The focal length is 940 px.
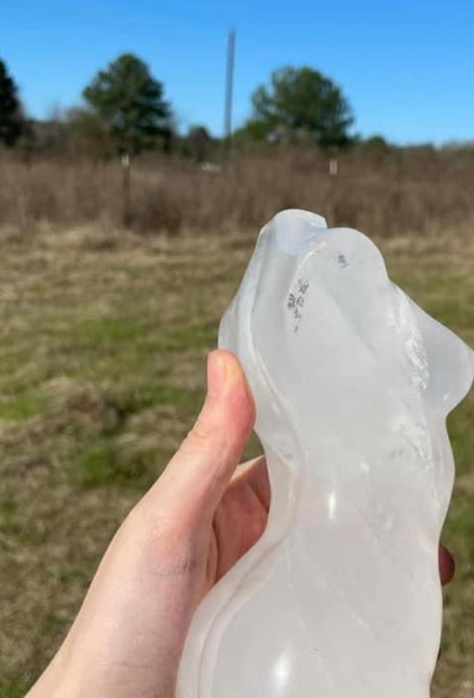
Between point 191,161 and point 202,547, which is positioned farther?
point 191,161

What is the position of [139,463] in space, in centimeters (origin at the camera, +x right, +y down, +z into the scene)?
(-51, 60, 488)

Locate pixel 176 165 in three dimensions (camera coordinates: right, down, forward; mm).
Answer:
(-1337, -3998, 20646)

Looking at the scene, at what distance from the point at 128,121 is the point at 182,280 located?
62.1ft

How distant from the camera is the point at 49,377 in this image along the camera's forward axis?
6344mm

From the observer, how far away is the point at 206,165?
73.9 ft

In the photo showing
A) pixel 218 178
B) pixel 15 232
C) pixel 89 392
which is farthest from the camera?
pixel 218 178

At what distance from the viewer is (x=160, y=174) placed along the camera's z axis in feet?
57.9

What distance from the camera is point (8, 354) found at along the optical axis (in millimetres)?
6899

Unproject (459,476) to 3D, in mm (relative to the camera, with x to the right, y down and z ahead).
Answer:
(1129, 646, 4770)

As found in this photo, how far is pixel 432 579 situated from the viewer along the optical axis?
130 cm

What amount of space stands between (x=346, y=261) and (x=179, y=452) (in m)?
0.39

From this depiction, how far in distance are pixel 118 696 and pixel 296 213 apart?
0.79 meters

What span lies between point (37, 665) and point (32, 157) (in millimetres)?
19067

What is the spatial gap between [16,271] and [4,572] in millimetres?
7418

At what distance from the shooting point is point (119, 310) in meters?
8.66

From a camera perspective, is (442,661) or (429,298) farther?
(429,298)

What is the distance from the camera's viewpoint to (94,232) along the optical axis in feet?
44.3

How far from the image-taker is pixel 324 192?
17.0 meters

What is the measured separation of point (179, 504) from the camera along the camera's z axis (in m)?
1.42

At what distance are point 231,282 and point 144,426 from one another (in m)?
5.21

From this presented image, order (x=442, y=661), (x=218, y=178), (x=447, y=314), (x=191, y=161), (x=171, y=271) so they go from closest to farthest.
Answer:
1. (x=442, y=661)
2. (x=447, y=314)
3. (x=171, y=271)
4. (x=218, y=178)
5. (x=191, y=161)

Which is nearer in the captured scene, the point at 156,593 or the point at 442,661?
the point at 156,593
